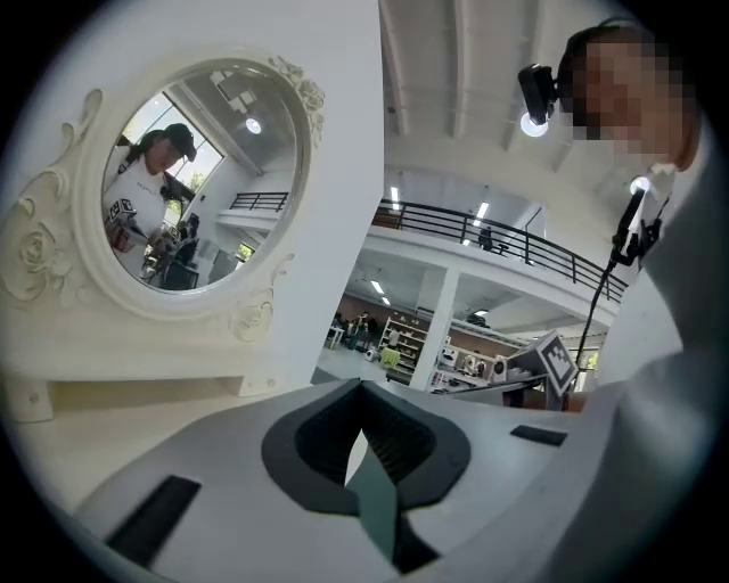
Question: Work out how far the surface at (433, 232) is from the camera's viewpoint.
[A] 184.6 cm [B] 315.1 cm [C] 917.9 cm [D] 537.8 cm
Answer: [B] 315.1 cm

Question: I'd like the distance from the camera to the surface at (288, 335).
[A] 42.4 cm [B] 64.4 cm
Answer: [B] 64.4 cm

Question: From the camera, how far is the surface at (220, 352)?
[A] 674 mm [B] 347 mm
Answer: [B] 347 mm

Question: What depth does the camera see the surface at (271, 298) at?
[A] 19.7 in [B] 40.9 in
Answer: [A] 19.7 in

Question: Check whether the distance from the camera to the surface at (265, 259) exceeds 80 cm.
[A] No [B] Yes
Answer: [A] No

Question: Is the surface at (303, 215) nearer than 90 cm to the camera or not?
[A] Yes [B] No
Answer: [A] Yes

